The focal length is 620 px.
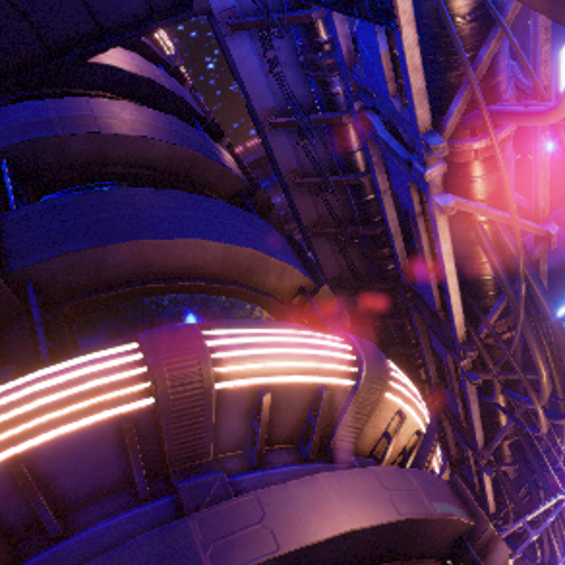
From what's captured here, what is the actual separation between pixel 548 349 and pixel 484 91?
5.33m

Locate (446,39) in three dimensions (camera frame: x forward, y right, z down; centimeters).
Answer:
(746, 206, -301)

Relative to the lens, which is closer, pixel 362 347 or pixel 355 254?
pixel 362 347

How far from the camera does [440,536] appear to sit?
21.9ft

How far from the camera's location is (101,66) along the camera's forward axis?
43.1 feet

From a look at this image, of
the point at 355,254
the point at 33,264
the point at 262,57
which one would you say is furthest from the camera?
the point at 355,254

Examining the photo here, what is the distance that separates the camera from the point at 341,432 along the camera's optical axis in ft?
24.0

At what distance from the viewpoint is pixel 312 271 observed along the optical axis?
10.7 m

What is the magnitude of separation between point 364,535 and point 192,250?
4694mm

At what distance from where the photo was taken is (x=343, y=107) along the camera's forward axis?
37.4 ft

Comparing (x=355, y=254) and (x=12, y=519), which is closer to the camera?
(x=12, y=519)

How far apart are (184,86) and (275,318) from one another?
925 cm

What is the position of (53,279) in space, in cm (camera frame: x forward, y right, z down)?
(849, -278, -3)

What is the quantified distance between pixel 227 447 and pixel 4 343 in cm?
325

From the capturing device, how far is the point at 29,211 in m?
9.15

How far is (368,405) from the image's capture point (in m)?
7.40

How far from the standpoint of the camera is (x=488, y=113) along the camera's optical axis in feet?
24.1

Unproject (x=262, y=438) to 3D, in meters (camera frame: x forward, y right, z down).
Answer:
(6.53, -0.16, 1.62)

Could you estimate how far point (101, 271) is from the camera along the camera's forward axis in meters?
8.65

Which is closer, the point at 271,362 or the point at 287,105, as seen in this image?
the point at 271,362

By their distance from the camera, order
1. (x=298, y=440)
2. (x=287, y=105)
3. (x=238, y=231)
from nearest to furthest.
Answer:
(x=298, y=440)
(x=238, y=231)
(x=287, y=105)

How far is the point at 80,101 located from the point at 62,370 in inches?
267

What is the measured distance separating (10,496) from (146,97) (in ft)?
31.6
